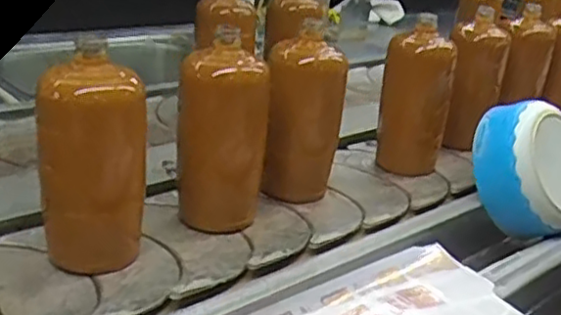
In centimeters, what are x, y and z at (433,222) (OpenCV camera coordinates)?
(15.7, 6.7, 69.3)

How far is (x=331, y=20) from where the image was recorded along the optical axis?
167.5cm

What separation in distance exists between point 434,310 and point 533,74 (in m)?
0.558

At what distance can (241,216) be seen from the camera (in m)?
0.677

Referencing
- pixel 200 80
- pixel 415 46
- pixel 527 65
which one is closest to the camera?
pixel 200 80

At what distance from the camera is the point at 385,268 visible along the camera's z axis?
633 millimetres

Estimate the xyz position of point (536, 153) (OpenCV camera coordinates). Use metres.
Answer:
(0.273, -0.005, 0.718)

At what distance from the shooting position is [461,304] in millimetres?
599

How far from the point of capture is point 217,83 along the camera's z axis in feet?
2.023

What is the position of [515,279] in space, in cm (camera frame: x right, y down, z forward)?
(23.4, 12.1, 66.7)

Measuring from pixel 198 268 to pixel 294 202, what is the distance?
0.178 meters

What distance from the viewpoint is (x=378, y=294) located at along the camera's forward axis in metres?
0.606

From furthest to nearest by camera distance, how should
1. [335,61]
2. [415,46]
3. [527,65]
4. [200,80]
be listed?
[527,65], [415,46], [335,61], [200,80]

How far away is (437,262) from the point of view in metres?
0.655

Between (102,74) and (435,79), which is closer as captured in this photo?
(102,74)

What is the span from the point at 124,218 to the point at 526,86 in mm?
694

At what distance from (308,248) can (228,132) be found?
0.438ft

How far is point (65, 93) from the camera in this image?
1.733ft

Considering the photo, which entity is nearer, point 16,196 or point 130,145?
point 130,145

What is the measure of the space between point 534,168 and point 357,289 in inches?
9.69

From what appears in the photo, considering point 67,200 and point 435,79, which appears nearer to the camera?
point 67,200

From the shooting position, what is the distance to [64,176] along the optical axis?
548mm

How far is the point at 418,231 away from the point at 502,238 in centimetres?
15.7
